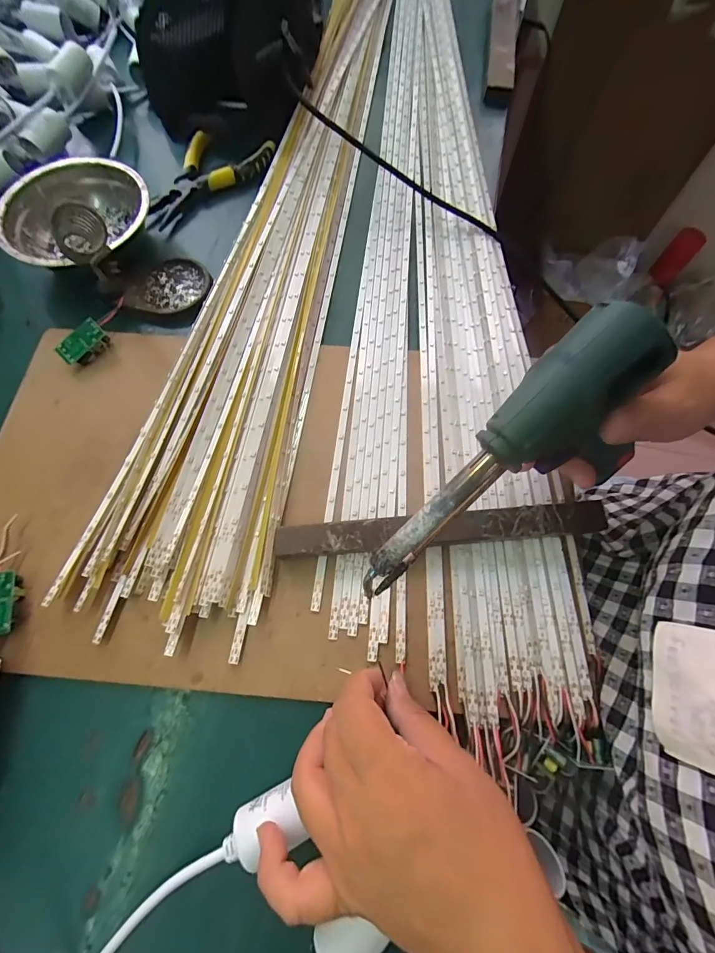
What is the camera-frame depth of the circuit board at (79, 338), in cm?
32.7
